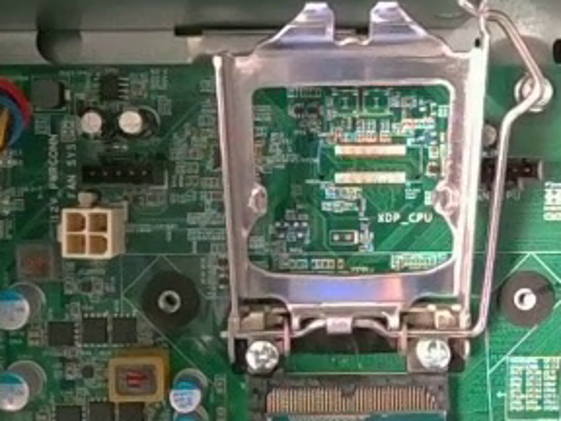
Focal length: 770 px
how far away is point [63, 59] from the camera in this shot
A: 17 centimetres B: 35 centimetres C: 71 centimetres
A
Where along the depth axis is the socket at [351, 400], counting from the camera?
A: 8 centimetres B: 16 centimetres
B
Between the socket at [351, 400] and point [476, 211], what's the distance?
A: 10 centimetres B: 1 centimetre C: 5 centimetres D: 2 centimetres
C
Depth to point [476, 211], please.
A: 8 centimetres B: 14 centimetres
B
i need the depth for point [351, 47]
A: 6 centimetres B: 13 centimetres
B
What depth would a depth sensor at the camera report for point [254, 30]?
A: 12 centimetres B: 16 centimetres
B
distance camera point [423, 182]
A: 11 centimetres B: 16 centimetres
B
